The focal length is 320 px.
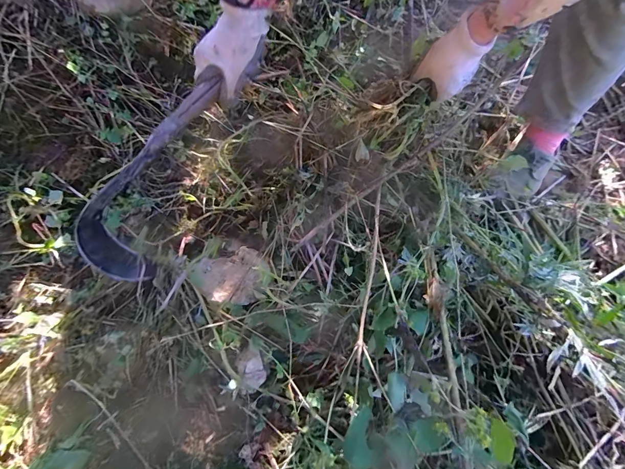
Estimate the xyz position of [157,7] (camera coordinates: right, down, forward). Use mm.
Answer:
(-292, -427, 598)

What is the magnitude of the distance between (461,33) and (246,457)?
0.657 meters

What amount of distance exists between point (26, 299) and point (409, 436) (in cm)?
65.2

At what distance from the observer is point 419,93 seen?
461 mm

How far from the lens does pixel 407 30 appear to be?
735 millimetres

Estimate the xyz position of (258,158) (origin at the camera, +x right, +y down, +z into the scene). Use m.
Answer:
(-0.113, -0.158, 0.666)

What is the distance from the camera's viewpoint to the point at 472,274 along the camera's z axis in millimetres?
532

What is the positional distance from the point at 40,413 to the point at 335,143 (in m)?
0.633

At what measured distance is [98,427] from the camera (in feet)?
1.541

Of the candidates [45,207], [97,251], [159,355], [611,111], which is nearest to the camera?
[97,251]

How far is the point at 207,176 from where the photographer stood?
630mm

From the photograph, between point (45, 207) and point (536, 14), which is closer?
point (536, 14)

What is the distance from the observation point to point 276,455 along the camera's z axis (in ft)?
1.581

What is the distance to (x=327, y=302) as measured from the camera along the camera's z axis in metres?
0.500

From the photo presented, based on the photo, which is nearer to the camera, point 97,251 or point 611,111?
point 97,251

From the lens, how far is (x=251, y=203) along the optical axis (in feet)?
1.992

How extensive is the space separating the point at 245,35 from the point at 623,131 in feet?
3.044

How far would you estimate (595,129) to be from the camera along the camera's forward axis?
77.6 centimetres

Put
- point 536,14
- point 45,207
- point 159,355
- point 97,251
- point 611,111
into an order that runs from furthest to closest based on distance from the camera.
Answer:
point 611,111, point 45,207, point 159,355, point 97,251, point 536,14

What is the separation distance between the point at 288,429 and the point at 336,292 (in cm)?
23.1

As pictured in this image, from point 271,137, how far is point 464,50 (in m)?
0.379

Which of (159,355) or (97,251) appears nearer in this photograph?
(97,251)

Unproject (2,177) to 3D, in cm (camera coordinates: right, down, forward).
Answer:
(-56.1, -10.3, 57.5)
